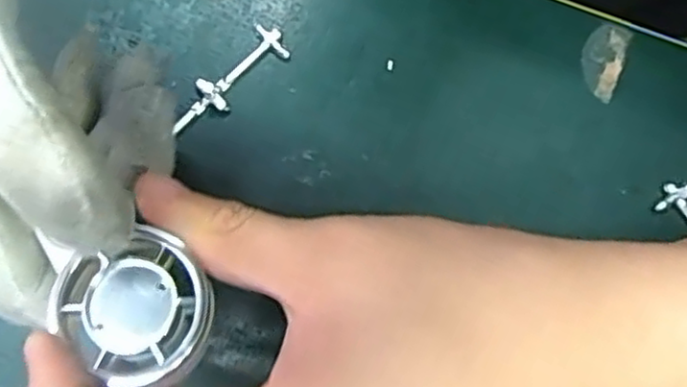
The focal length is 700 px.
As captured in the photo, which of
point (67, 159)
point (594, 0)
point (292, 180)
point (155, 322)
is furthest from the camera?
point (594, 0)

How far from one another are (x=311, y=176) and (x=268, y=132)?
0.078 feet

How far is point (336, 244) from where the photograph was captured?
16.5cm

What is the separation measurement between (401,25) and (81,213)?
0.167m

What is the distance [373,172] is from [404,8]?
0.223 feet

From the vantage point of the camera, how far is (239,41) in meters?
0.269

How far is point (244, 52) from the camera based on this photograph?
0.269 meters

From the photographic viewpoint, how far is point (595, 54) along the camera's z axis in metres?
0.283

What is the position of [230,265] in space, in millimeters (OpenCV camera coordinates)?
(-28, 18, 170)

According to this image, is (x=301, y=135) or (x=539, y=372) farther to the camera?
(x=301, y=135)

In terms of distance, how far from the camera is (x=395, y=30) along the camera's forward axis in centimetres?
27.6

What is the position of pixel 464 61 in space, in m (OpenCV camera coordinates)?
(0.047, -0.051, 0.277)

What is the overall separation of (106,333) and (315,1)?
0.160 meters

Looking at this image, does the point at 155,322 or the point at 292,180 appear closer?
the point at 155,322

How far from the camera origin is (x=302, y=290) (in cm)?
16.0

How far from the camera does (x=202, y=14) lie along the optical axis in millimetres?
272

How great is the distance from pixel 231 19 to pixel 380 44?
0.059 metres

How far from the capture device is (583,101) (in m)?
0.280

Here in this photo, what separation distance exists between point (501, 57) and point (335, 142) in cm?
7.3

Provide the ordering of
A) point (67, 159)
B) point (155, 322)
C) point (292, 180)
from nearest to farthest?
1. point (67, 159)
2. point (155, 322)
3. point (292, 180)

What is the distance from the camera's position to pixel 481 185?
0.866 ft

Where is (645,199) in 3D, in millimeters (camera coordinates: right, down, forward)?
(112, 2, 275)

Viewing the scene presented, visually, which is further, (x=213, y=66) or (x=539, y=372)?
(x=213, y=66)
